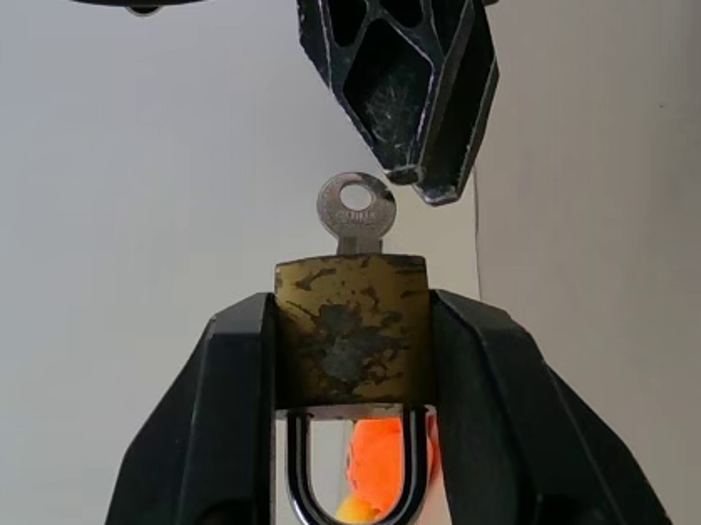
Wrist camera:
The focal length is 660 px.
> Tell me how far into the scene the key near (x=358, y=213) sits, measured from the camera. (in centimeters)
Maybe 10 cm.
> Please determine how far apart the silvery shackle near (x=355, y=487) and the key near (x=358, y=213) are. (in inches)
They're about 15 in apart.
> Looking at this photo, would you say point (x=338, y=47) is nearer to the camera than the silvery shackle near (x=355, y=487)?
yes
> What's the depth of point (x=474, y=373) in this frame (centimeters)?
About 8 cm.
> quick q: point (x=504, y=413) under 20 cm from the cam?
yes
